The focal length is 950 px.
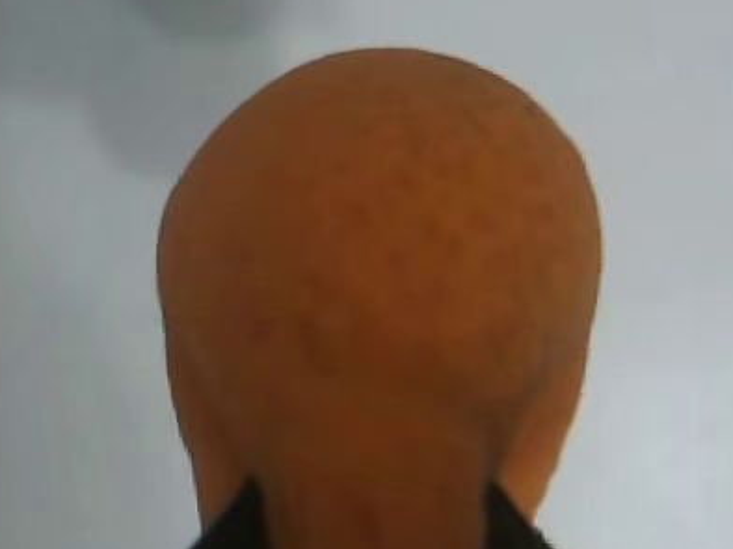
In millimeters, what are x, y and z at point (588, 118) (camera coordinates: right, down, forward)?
(69, -48, 293)

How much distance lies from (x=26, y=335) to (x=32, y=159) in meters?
0.054

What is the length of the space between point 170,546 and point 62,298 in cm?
8.3

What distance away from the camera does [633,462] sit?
0.977 feet

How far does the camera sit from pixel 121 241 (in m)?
0.294

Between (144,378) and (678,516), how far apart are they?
0.554 ft

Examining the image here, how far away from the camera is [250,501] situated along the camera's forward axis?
9.4 cm

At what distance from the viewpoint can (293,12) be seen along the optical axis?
29.1cm

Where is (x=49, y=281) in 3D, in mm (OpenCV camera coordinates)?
(-97, 2, 294)

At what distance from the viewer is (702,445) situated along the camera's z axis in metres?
0.298

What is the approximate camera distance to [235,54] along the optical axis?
0.957 ft

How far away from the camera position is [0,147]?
290 millimetres

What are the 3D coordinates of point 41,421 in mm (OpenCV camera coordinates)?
(-99, 45, 296)

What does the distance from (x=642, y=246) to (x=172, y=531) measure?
0.553 feet

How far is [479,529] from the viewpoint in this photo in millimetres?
89

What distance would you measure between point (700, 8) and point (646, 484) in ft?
0.484

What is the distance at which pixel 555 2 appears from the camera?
0.291 metres
